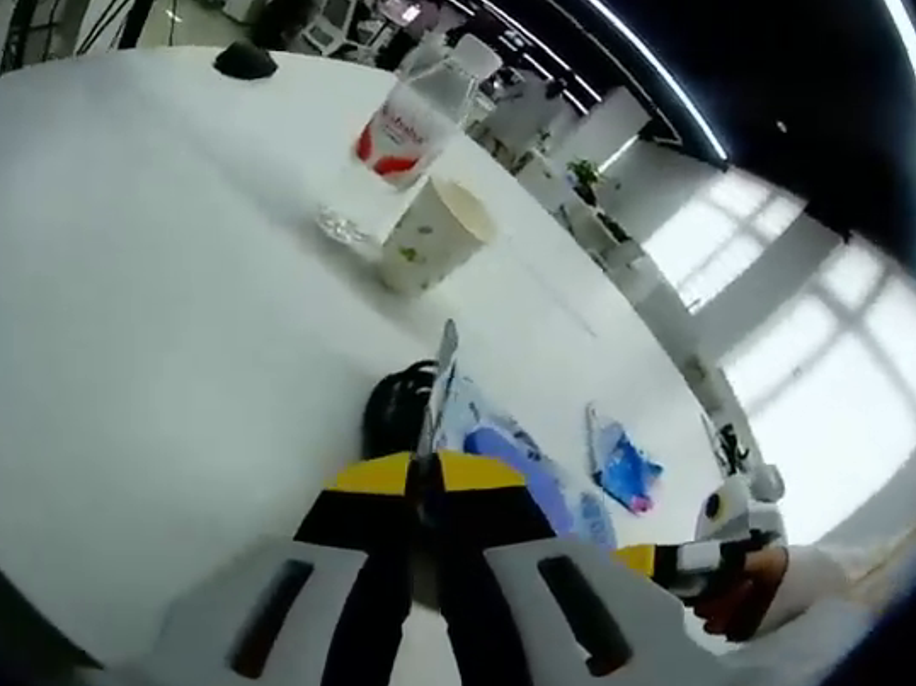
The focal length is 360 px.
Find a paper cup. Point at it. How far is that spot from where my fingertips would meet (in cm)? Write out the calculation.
Where the fingertips would meet: at (417, 432), depth ≈ 12.4 cm
Paper cup: at (443, 227), depth ≈ 23.5 cm
Forward = object depth - fingertip depth = 23.5 - 12.4 = 11.1 cm
Right of the fingertips ≈ 1.5 cm
Down from the fingertips ≈ -9.4 cm
Straight-line distance = √(forward² + right² + down²) = √(11.1² + 1.5² + (-9.4)²) = 14.6 cm
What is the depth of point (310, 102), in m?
0.419
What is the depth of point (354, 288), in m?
0.252
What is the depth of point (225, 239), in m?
0.199
